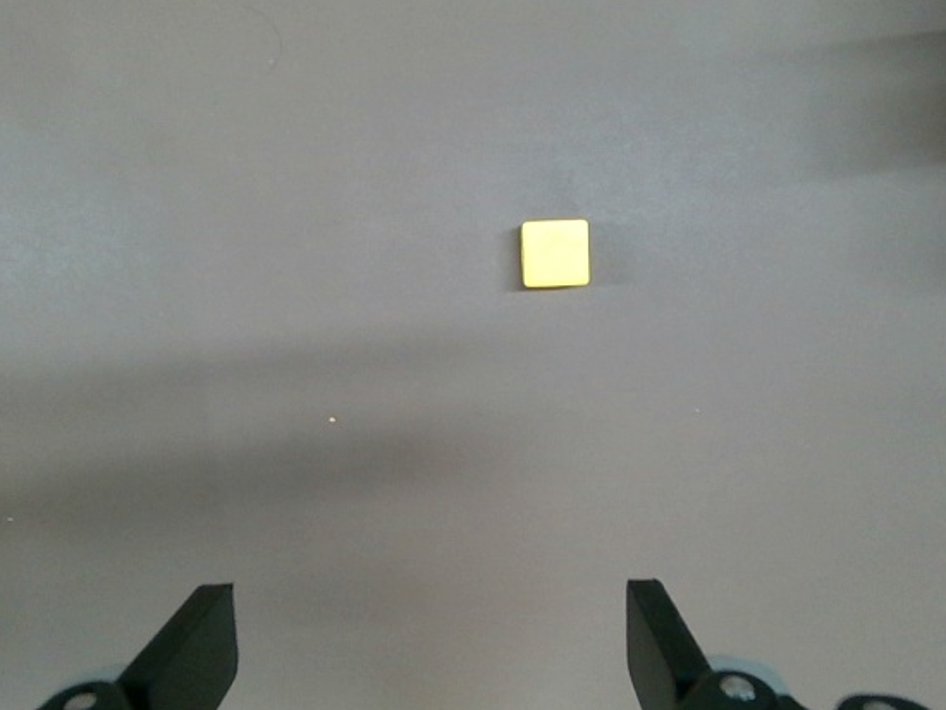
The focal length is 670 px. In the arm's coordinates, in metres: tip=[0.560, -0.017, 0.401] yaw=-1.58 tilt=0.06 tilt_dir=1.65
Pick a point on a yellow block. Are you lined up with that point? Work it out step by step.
Yellow block: pixel (552, 244)
Spot straight below the gripper: (488, 363)
Offset right in the image: about 0.052 m
Offset up in the image: about 0.096 m
Image right, in the arm's axes = (cos(yaw), sin(yaw)) = (cos(-1.58), sin(-1.58)) = (-0.009, -1.000)
Image up, in the arm's axes = (-sin(yaw), cos(yaw)) = (1.000, -0.009)
Move = offset right * image right + offset up * image up = 0.052 * (-0.009, -1.000) + 0.096 * (1.000, -0.009) = (0.096, -0.053) m
Goal = tip + move = (0.560, -0.017) + (0.096, -0.053) = (0.656, -0.070) m
Length of the move = sqrt(0.096^2 + (-0.053)^2) = 0.110 m
Lined up (within 0.02 m)? 0.110 >= 0.02, so no
